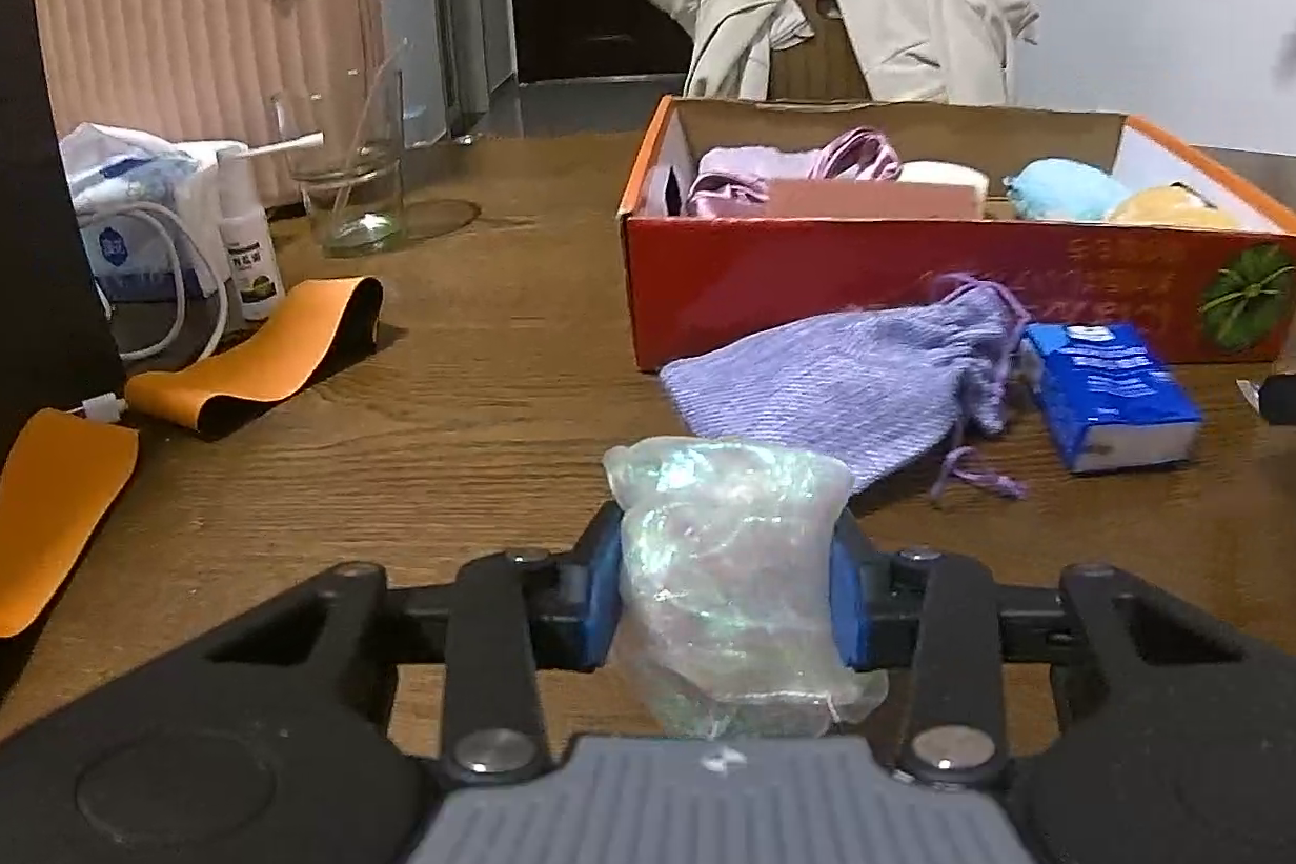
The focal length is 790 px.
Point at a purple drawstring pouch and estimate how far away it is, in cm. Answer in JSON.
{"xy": [857, 379], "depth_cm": 26.4}
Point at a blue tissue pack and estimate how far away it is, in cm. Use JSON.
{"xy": [1110, 395], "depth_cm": 26.9}
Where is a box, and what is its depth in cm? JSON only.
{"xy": [942, 279], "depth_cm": 30.5}
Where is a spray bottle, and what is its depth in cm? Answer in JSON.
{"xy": [247, 247], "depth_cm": 36.2}
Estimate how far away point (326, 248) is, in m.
0.456
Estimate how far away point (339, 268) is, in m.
0.443
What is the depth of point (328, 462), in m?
0.278
